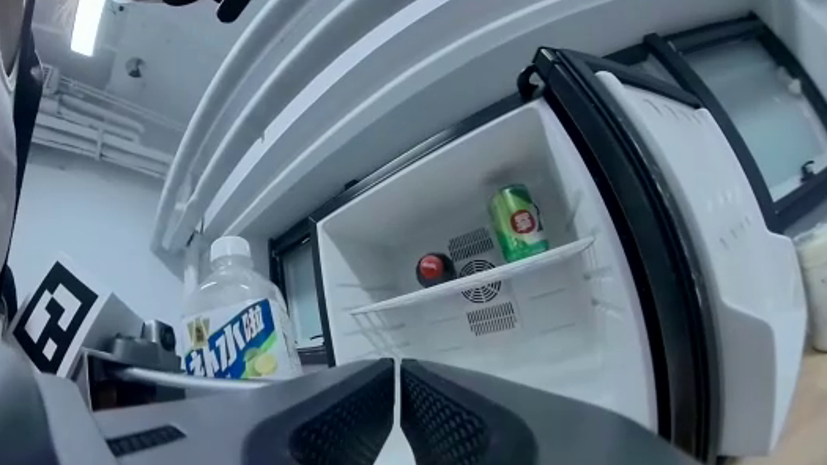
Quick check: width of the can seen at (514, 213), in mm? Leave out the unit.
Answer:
63
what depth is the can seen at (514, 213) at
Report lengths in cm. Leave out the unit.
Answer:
30.1
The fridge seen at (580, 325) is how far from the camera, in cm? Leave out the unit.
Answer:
32.4
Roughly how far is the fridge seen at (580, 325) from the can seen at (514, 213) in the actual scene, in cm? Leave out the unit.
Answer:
22.5
